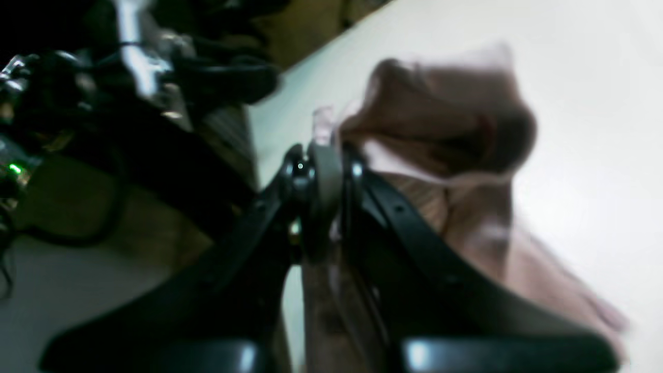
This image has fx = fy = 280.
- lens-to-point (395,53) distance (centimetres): 40.8
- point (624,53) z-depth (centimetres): 26.4
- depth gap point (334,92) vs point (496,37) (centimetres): 8.0
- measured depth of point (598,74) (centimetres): 26.6
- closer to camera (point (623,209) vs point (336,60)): point (623,209)
